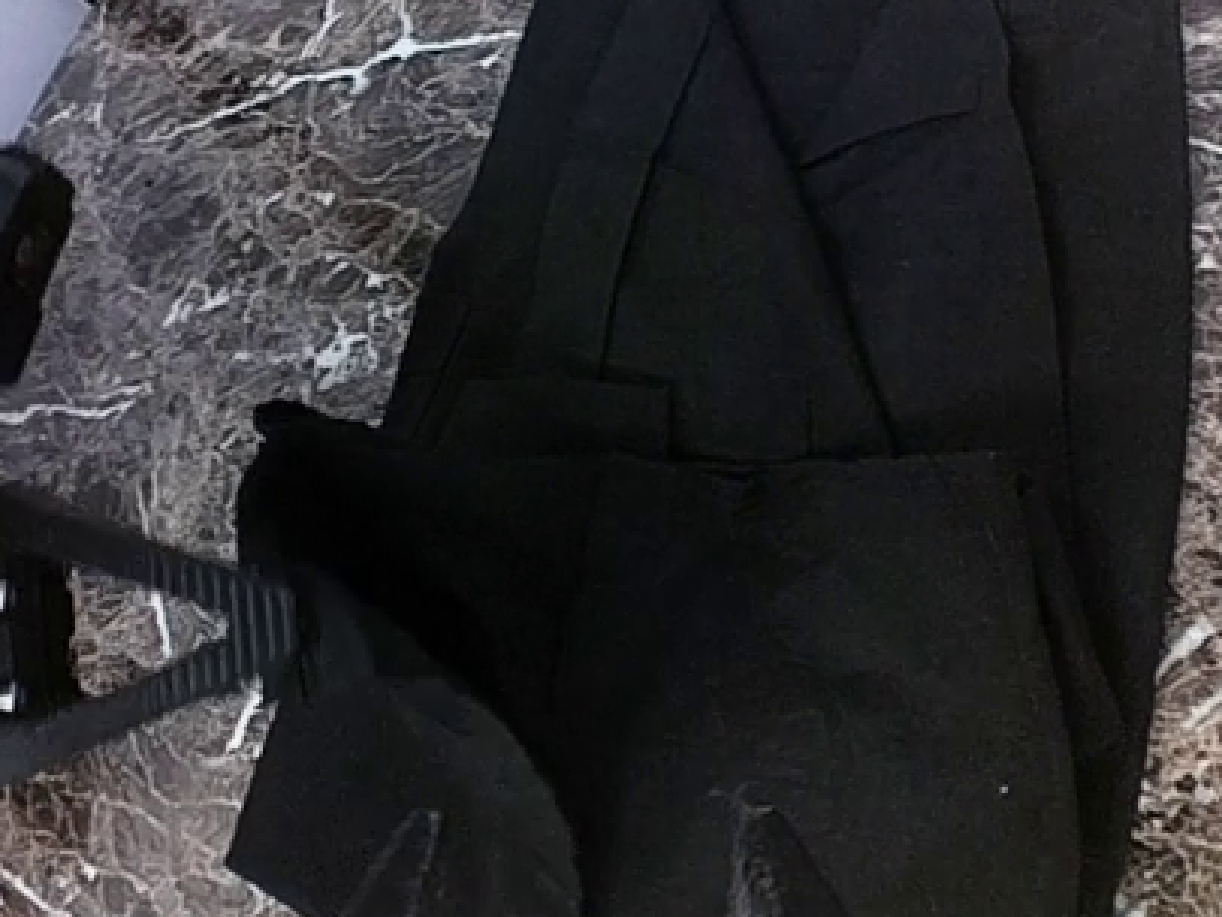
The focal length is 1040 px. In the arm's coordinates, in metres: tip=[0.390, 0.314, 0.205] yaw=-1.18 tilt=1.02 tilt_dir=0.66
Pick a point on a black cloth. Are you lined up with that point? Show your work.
Black cloth: at (858, 384)
Spot straight below the gripper: (866, 847)
Error right in the image ≈ 0.009 m
Error up in the image ≈ 0.127 m
Image right, in the arm's axes = (cos(yaw), sin(yaw)) = (cos(-1.18), sin(-1.18)) = (0.381, -0.925)
Image up, in the arm's axes = (-sin(yaw), cos(yaw)) = (0.925, 0.381)
Move = error right × image right + error up × image up = 0.009 × (0.381, -0.925) + 0.127 × (0.925, 0.381) = (0.121, 0.040) m
New position = tip + move = (0.390, 0.314) + (0.121, 0.040) = (0.511, 0.354) m
Distance to move = √(0.121² + 0.040²) = 0.127 m
Lined up (within 0.02 m)? 0.127 ≥ 0.02, so no
